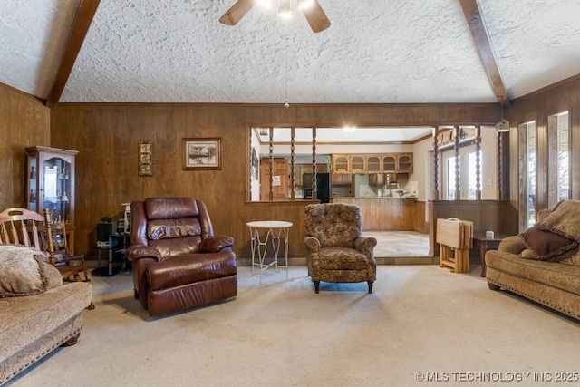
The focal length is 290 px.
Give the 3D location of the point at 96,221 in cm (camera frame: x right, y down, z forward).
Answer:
(-299, 43, 455)

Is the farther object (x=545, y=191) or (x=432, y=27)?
(x=545, y=191)

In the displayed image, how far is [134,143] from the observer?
458cm

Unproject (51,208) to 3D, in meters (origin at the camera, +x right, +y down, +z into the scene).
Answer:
(-3.25, 0.20, 4.00)

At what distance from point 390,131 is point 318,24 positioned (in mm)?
5969

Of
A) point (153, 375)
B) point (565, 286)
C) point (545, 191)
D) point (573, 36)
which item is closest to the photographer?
point (153, 375)

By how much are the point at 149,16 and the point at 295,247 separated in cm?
352

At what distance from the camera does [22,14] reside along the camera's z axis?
2.85 meters

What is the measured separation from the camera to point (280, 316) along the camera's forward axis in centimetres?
265

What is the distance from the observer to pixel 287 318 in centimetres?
261

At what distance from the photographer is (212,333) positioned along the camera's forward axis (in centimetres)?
233

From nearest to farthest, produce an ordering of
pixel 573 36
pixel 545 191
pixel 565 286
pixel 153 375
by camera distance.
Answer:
1. pixel 153 375
2. pixel 565 286
3. pixel 573 36
4. pixel 545 191

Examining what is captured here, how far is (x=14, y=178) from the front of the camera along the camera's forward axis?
379 cm

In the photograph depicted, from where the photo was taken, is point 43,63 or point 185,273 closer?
point 185,273

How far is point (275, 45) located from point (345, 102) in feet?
5.43

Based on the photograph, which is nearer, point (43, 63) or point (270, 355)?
point (270, 355)

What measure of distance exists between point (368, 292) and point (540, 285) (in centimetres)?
159

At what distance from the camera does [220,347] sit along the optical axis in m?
2.13

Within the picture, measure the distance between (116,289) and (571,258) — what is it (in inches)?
190

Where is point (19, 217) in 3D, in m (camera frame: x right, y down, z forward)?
(-2.73, 0.25, 2.97)

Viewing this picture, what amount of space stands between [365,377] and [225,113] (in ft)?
13.1

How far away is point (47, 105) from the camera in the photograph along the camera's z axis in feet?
14.3

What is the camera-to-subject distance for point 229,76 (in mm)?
3986
